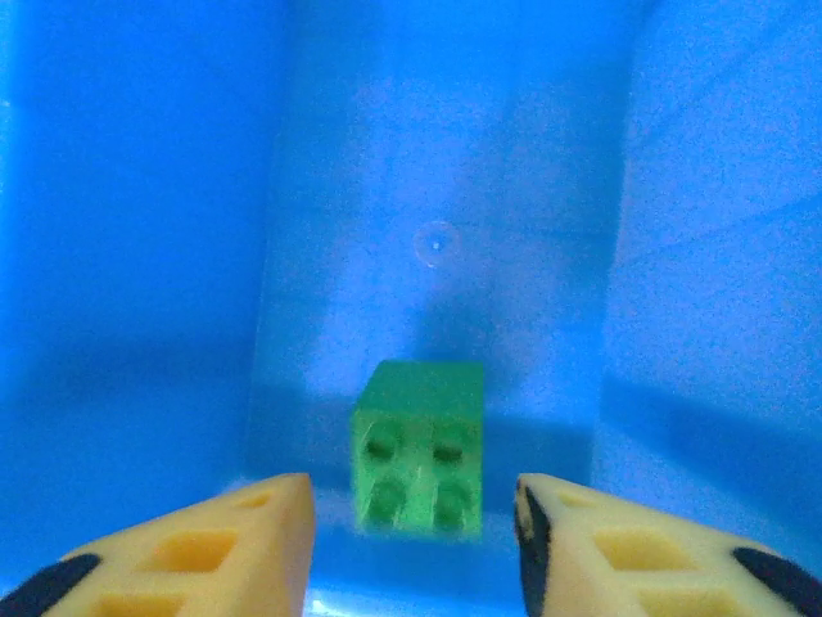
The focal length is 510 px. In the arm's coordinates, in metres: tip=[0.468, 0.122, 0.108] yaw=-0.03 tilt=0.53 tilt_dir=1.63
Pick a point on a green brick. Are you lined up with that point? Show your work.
Green brick: pixel (418, 444)
Going straight down, the gripper lands at: (416, 477)
Gap right in the picture ~ 0.001 m
Gap up in the picture ~ 0.007 m
Picture right, in the arm's axes = (cos(yaw), sin(yaw)) = (cos(-0.03), sin(-0.03)) = (1.000, -0.030)
Picture up, in the arm's axes = (-sin(yaw), cos(yaw)) = (0.030, 1.000)
Move = gap right * picture right + gap up * picture up = 0.001 * (1.000, -0.030) + 0.007 * (0.030, 1.000) = (0.001, 0.007) m
Target = tip + move = (0.468, 0.122) + (0.001, 0.007) = (0.469, 0.129) m
Length of the move = sqrt(0.001**2 + 0.007**2) = 0.007 m
Lined up (within 0.02 m)? 0.007 < 0.02, so yes
